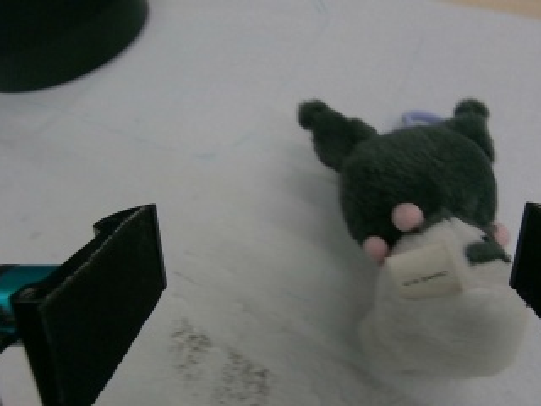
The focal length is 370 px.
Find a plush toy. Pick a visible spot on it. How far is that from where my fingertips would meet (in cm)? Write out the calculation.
Where the fingertips would meet: pixel (326, 224), depth ≈ 11.2 cm
Plush toy: pixel (443, 325), depth ≈ 11.0 cm
Ahead = object depth − fingertip depth = 11.0 − 11.2 = -0.2 cm
Right of the fingertips ≈ 3.5 cm
Down from the fingertips ≈ 3.1 cm
Straight-line distance = √(ahead² + right² + down²) = √((-0.2)² + 3.5² + 3.1²) = 4.7 cm
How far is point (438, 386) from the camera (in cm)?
14.2
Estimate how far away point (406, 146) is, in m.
0.14
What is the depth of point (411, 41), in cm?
25.5
